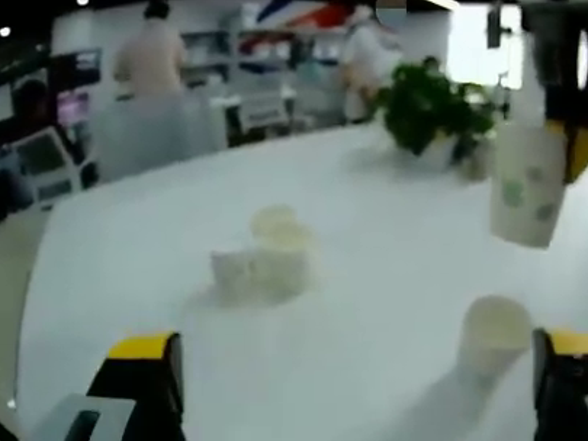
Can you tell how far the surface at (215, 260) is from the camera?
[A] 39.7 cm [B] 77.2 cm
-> A
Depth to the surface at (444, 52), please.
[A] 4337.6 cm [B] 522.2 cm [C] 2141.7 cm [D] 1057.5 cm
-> B
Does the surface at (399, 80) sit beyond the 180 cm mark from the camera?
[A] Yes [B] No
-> B
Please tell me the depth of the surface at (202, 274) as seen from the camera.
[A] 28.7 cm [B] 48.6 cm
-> B
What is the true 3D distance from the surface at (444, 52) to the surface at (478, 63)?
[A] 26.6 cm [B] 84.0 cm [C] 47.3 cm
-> B
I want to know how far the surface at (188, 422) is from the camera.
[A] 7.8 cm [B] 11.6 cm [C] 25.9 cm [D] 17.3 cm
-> C
